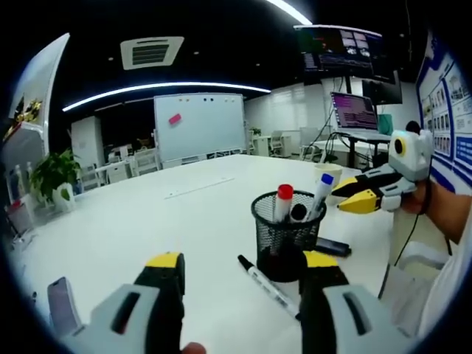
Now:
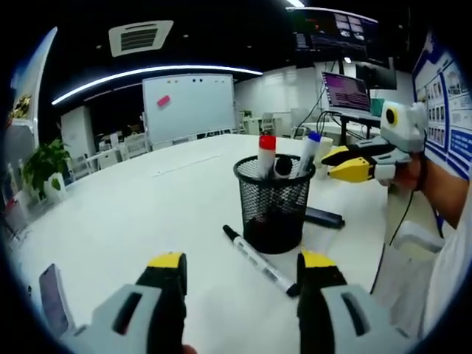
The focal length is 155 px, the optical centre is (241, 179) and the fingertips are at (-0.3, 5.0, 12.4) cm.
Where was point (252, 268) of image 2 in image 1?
[265, 296]
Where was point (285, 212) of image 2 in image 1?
[297, 244]
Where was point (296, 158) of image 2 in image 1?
[308, 195]
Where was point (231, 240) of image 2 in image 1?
[245, 269]
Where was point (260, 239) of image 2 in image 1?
[273, 268]
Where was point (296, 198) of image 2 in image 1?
[308, 233]
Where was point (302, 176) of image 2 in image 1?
[314, 218]
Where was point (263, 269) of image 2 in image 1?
[275, 297]
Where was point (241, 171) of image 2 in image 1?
[258, 210]
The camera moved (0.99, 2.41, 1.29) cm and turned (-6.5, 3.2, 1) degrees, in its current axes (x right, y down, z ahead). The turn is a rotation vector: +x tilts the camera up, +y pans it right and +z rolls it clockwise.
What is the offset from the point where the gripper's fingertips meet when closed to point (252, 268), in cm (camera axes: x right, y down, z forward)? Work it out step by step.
In image 1: (265, 296)
Lens distortion: too large to triangulate
Estimated depth ≈ 15.3 cm
Right of the camera ≈ 1.2 cm
Down from the camera ≈ 9.9 cm
Offset = (right, down, depth) - fingertips = (1.2, 9.9, 15.3) - (-0.3, 5.0, 12.4) = (1.5, 4.9, 2.9) cm
Between the fingers? no
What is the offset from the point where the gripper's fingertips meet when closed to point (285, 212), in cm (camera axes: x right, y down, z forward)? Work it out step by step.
In image 1: (297, 244)
Lens distortion: too large to triangulate
Estimated depth ≈ 14.4 cm
Right of the camera ≈ 4.2 cm
Down from the camera ≈ 3.2 cm
Offset = (right, down, depth) - fingertips = (4.2, 3.2, 14.4) - (-0.3, 5.0, 12.4) = (4.5, -1.8, 2.0) cm
Between the fingers? no
